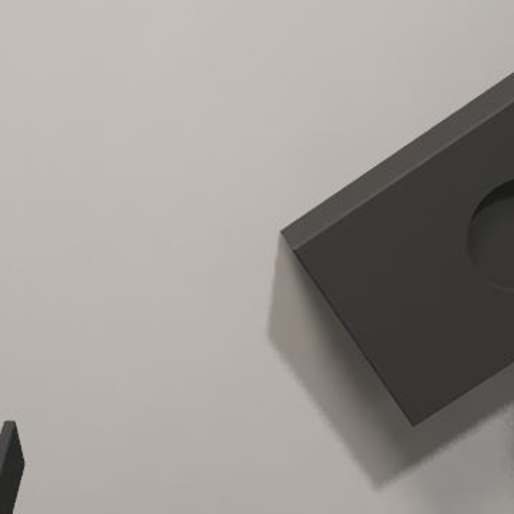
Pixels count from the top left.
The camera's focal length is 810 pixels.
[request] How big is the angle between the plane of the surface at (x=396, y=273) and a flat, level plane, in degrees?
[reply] 0
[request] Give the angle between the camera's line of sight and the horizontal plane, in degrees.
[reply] 76
